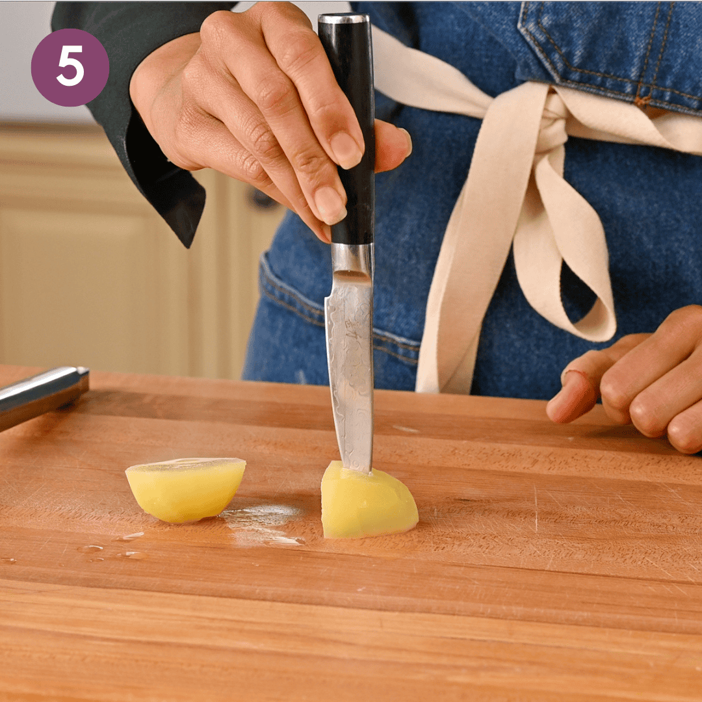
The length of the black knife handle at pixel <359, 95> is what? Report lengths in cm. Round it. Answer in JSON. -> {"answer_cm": 10}
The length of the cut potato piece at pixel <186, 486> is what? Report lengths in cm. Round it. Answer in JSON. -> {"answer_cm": 5}
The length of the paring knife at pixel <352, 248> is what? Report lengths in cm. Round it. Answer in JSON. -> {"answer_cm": 20}
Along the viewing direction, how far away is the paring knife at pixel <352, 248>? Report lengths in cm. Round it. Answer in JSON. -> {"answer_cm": 53}
